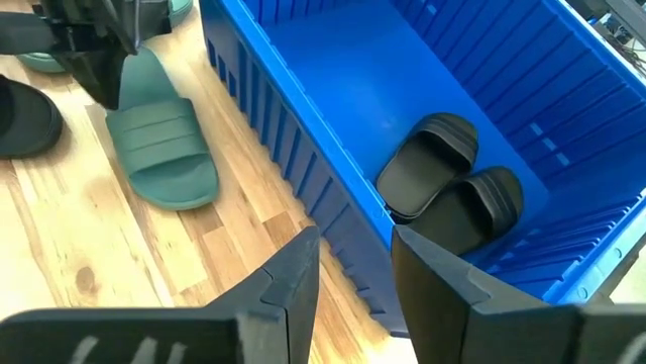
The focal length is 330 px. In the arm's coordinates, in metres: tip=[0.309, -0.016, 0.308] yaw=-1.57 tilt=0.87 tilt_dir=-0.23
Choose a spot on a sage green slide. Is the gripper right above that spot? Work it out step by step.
Sage green slide: at (153, 125)
Going straight down, the gripper lands at: (263, 322)
Error right in the image ≈ -0.158 m
Error up in the image ≈ 0.208 m
Image right, in the arm's axes = (cos(yaw), sin(yaw)) = (cos(-1.57), sin(-1.57)) = (0.001, -1.000)
Image up, in the arm's axes = (-sin(yaw), cos(yaw)) = (1.000, 0.001)
Move = error right · image right + error up · image up = -0.158 · (0.001, -1.000) + 0.208 · (1.000, 0.001) = (0.208, 0.158) m
Goal = tip + move = (0.309, -0.016) + (0.208, 0.158) = (0.517, 0.142) m
Length of the move = √(0.208² + 0.158²) = 0.261 m
Lined up (within 0.02 m)? 0.261 ≥ 0.02, so no
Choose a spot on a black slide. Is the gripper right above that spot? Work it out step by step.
Black slide: at (434, 158)
Going straight down, the gripper lands at: (263, 322)
Error right in the image ≈ 0.234 m
Error up in the image ≈ 0.239 m
Image right, in the arm's axes = (cos(yaw), sin(yaw)) = (cos(-1.57), sin(-1.57)) = (0.001, -1.000)
Image up, in the arm's axes = (-sin(yaw), cos(yaw)) = (1.000, 0.001)
Move = error right · image right + error up · image up = 0.234 · (0.001, -1.000) + 0.239 · (1.000, 0.001) = (0.239, -0.234) m
Goal = tip + move = (0.309, -0.016) + (0.239, -0.234) = (0.548, -0.250) m
Length of the move = √(0.239² + (-0.234)²) = 0.334 m
Lined up (within 0.02 m)? 0.334 ≥ 0.02, so no
